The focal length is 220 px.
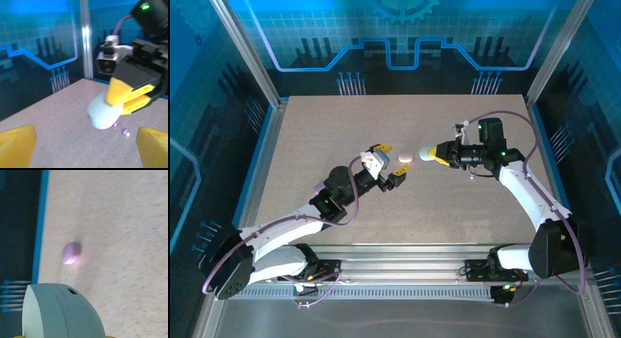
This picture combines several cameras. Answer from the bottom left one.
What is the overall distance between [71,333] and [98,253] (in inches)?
15.26

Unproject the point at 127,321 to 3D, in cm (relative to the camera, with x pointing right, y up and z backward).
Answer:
(7.4, -11.6, -37.7)

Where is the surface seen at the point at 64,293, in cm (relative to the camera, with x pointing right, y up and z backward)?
(-0.8, -1.6, -9.0)

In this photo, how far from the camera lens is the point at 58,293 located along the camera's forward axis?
0.089 meters

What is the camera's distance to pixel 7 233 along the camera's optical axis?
0.763m

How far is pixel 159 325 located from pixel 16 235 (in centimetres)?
60.1

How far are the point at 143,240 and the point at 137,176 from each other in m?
0.109

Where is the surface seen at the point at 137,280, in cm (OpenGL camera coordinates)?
(8.7, -4.4, -36.7)

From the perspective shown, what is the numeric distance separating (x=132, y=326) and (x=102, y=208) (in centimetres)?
23.7

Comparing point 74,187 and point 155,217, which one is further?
point 74,187

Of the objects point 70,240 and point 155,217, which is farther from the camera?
point 70,240

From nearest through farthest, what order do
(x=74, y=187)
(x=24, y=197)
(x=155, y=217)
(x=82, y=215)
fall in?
(x=155, y=217), (x=82, y=215), (x=74, y=187), (x=24, y=197)

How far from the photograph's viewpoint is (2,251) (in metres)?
0.762

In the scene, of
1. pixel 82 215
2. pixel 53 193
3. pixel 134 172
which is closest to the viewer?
pixel 134 172

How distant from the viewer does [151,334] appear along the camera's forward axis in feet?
1.097

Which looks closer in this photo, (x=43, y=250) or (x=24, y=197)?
(x=43, y=250)

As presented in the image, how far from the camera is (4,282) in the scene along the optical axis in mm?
780

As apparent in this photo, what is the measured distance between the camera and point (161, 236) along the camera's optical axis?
33.3 centimetres

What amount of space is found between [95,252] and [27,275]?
430 mm

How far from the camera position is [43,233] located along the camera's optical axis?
73.2 cm

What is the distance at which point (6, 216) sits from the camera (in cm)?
75.3

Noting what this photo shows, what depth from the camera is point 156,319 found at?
12.91 inches

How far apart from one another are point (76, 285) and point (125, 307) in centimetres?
17.2
